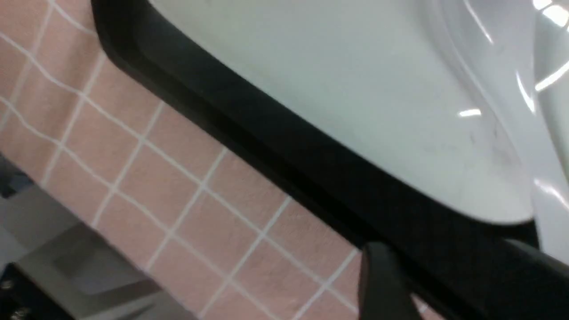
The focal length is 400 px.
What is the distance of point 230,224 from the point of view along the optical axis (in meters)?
0.252

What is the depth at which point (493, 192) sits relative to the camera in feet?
0.663

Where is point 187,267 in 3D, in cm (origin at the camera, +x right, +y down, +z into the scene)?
(-6.9, 6.6, 26.7)

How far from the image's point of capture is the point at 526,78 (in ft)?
0.616

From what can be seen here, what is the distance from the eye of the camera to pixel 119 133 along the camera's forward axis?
0.261 metres

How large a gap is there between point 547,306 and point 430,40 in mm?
147

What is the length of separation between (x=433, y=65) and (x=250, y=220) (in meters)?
0.135

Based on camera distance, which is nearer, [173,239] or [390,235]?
[390,235]

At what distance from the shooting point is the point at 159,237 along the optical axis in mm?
269

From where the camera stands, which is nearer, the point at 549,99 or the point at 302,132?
the point at 549,99

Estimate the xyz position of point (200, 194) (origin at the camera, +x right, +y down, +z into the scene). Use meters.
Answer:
(-0.058, 0.017, 0.254)

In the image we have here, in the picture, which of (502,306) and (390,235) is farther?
(390,235)

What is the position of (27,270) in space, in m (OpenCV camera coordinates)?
(-0.204, 0.079, 0.311)

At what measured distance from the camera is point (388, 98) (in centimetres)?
20.8

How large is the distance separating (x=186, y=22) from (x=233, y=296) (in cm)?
17.2

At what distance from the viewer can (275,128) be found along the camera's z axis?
229mm

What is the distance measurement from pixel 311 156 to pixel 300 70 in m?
0.047

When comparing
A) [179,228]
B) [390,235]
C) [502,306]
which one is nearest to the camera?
[502,306]

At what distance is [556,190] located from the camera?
194 millimetres

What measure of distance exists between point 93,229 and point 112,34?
134 millimetres

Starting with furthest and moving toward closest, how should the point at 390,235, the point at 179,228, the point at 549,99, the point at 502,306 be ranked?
1. the point at 179,228
2. the point at 390,235
3. the point at 549,99
4. the point at 502,306

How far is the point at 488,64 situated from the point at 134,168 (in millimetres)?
214

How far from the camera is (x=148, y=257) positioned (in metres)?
0.274
